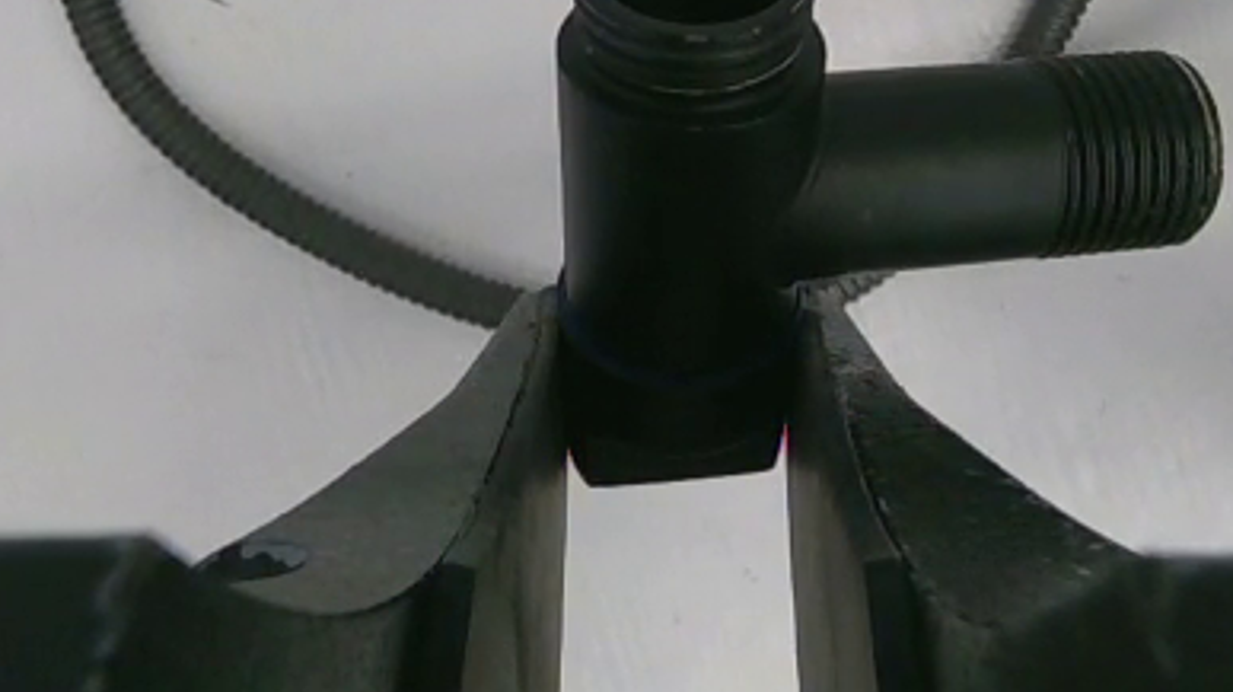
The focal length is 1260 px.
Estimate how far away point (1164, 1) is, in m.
0.345
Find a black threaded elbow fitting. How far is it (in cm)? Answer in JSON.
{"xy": [734, 173], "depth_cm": 10.4}
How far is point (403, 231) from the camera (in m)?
0.337
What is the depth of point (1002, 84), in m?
0.112
